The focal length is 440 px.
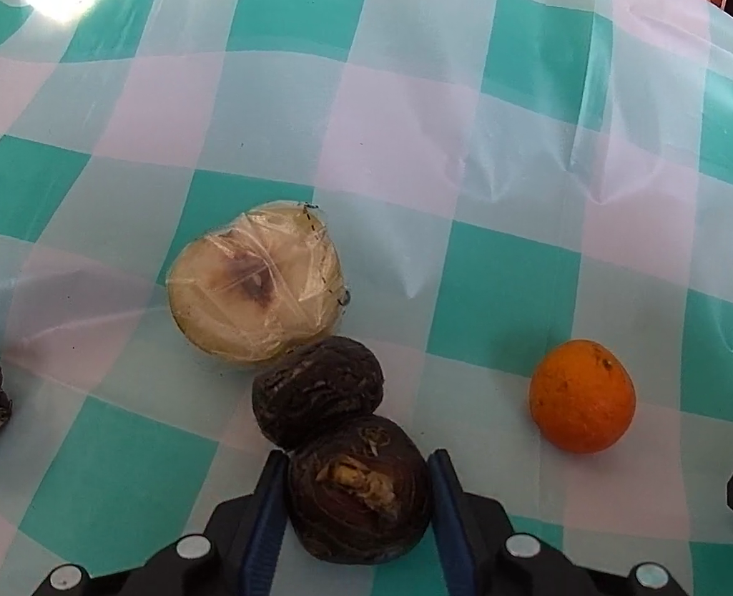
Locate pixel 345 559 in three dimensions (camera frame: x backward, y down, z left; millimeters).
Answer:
(-98, 66, 5)

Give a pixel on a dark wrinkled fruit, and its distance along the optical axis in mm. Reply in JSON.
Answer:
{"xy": [358, 494], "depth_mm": 98}

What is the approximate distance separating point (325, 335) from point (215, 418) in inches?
1.83

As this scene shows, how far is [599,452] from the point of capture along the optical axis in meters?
0.138

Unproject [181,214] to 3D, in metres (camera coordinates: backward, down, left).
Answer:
(-0.179, -0.038, 0.080)

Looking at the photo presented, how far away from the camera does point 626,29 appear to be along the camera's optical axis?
0.149m

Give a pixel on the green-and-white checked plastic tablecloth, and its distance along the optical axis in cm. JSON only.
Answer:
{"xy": [433, 136], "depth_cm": 17.3}

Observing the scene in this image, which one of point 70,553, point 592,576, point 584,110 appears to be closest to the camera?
point 592,576

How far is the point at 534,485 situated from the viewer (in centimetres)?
12.8

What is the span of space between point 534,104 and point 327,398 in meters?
0.148

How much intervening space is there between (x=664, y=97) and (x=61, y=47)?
31.8 centimetres

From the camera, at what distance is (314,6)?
0.166 m

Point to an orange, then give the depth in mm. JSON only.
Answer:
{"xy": [583, 395], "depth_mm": 125}

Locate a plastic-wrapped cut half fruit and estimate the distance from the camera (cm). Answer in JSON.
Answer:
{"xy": [253, 285], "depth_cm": 14.5}

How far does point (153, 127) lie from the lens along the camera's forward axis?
0.590 feet

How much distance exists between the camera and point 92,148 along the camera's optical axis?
176 millimetres

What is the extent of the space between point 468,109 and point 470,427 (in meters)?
0.126

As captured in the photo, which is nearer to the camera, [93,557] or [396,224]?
[93,557]

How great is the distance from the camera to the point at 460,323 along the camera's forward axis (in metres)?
0.170

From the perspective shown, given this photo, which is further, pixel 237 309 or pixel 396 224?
pixel 396 224

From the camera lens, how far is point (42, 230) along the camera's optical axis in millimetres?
150
